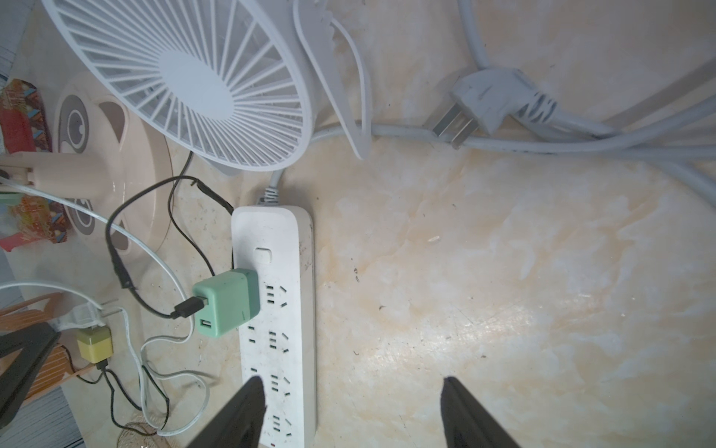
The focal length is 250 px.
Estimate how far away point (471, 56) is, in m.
0.157
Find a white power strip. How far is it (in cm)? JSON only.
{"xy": [272, 232], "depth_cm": 20.9}
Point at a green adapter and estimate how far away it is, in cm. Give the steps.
Location: (227, 291)
Edge pixels: (216, 274), (236, 326)
Span in the image = √((236 - 216)² + (326 - 274)²) = 56 px
True span ≈ 4.2 cm
Distance = focal length · true span / span in the image = 250 · 4.2 / 56 = 18.8 cm
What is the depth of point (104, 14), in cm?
10.7
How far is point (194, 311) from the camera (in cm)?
18.0
